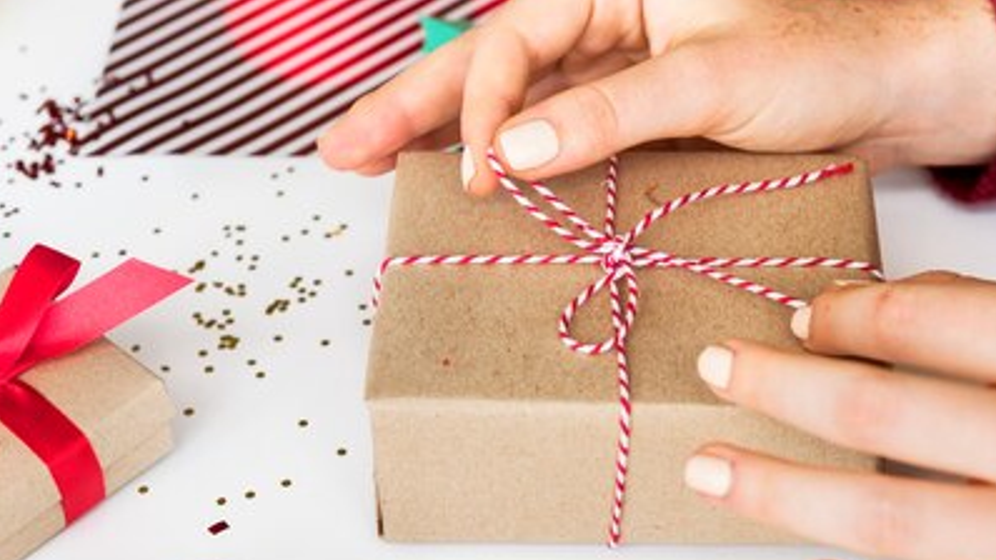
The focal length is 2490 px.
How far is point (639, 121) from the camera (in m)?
0.611
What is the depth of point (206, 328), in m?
0.643
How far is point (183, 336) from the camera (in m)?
0.641
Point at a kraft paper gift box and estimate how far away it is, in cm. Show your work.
Pixel: (559, 403)
Opposite edges: (374, 453), (869, 213)
Span in pixels = sqrt((869 - 374)^2 + (453 - 213)^2) = 550 px
Physical span ≈ 12.8 cm
Depth = focal length * physical span / span in pixels = 2490 * 12.8 / 550 = 57.9 cm
